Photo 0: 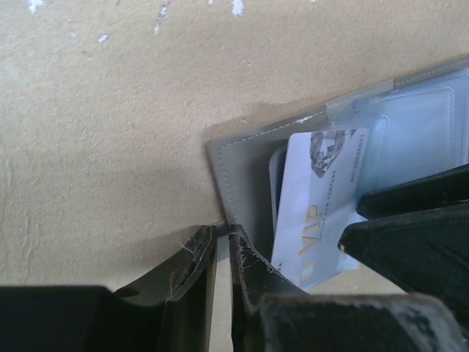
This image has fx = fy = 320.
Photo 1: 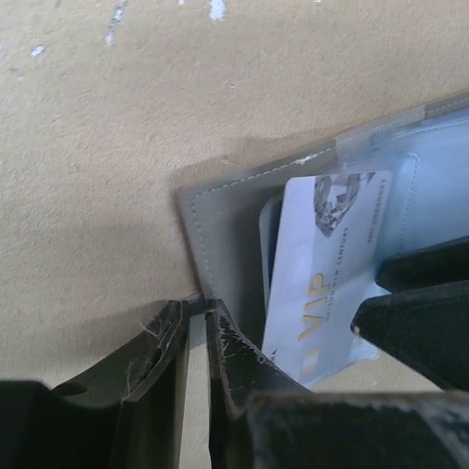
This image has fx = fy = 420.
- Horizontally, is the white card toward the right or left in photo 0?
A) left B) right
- B) right
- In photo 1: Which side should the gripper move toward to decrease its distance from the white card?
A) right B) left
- A) right
